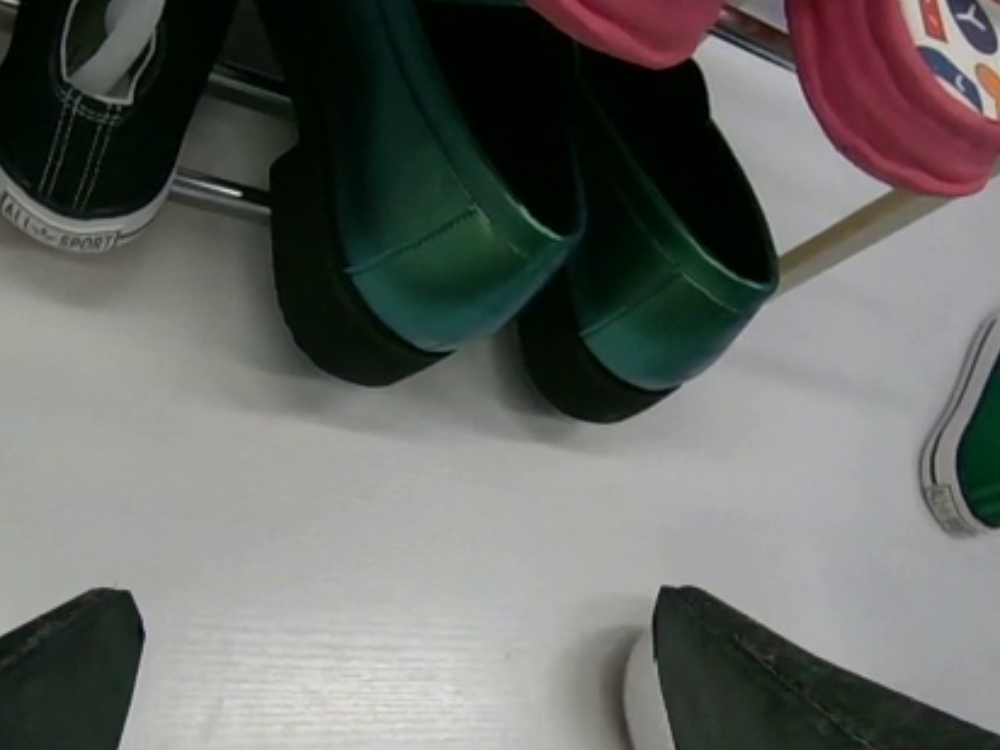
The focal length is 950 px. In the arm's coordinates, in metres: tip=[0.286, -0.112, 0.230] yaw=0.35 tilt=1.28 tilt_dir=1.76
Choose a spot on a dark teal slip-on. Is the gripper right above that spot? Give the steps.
Dark teal slip-on: pixel (428, 190)
Spot straight below the gripper: (111, 741)
Error right in the picture: about 0.059 m
Error up in the picture: about 0.168 m
Picture right, in the arm's axes = (cos(yaw), sin(yaw)) = (cos(0.35), sin(0.35)) = (0.939, 0.343)
Picture up, in the arm's axes = (-sin(yaw), cos(yaw)) = (-0.343, 0.939)
Move = error right * picture right + error up * picture up = 0.059 * (0.939, 0.343) + 0.168 * (-0.343, 0.939) = (-0.002, 0.178) m
Goal = tip + move = (0.286, -0.112) + (-0.002, 0.178) = (0.284, 0.066) m
Distance to move = sqrt((-0.002)^2 + 0.178^2) = 0.178 m
Lined up (within 0.02 m)? 0.178 >= 0.02, so no
